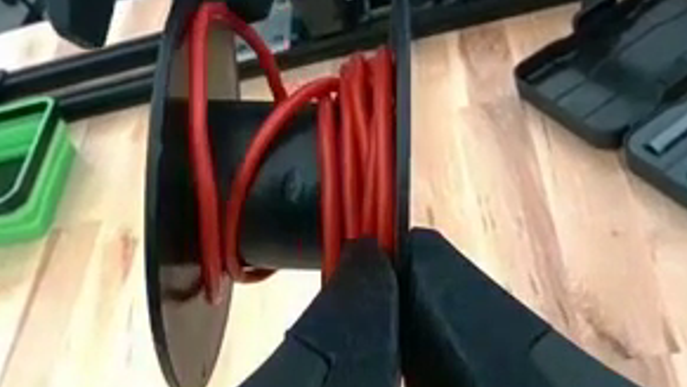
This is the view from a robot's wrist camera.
depth order the point at (100,22) vs the point at (499,220) - farther: the point at (499,220)
the point at (97,147) z distance from camera: 24.5 inches
depth of the point at (383,204): 4.2 inches
the point at (97,147) / the point at (383,204) distance: 22.0 inches
camera range to the point at (666,300): 15.6 inches
estimated depth of the point at (478,57): 22.1 inches
